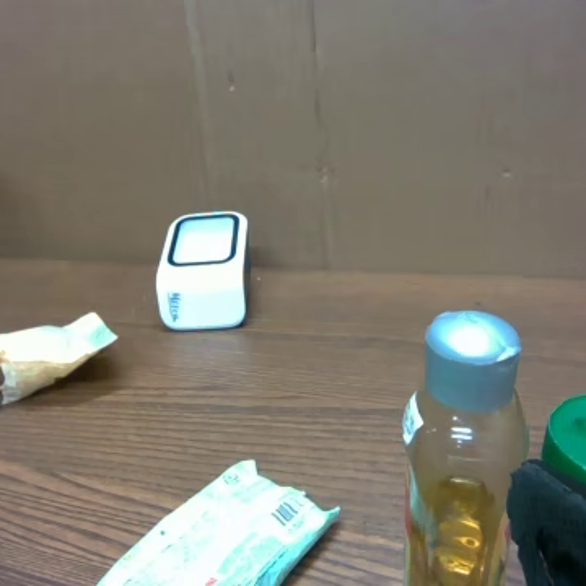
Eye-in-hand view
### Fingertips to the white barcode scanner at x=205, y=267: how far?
~442 mm

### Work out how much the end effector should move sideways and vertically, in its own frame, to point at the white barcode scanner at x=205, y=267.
Left 55 mm, down 128 mm

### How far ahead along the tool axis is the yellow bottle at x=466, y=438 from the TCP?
~71 mm

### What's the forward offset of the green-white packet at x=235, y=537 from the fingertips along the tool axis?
~128 mm

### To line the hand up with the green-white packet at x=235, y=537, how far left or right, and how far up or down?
Left 13 mm, down 164 mm

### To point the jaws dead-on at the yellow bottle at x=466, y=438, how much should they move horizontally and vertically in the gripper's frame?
Right 71 mm, down 49 mm

